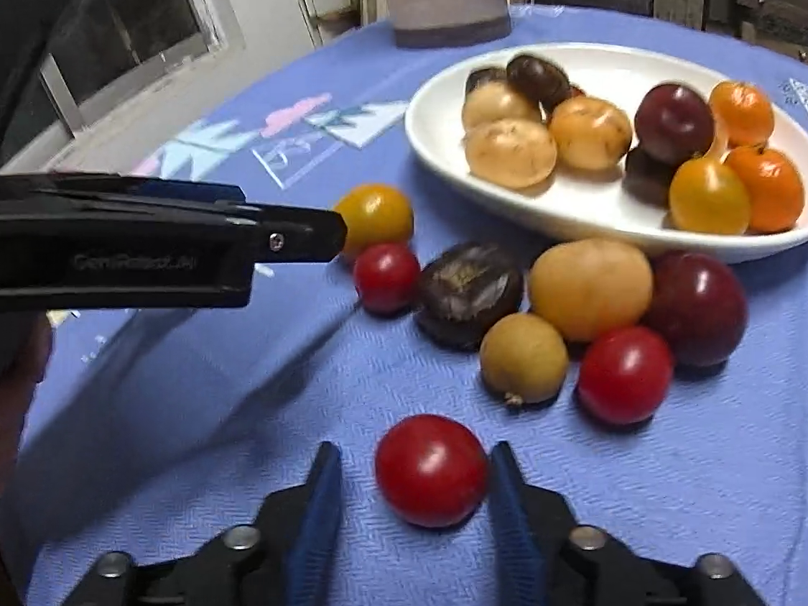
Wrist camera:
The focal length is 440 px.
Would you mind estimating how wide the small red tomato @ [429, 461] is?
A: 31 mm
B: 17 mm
A

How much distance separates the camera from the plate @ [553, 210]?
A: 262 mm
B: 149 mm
B

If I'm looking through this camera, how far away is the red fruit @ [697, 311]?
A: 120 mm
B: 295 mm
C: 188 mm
A

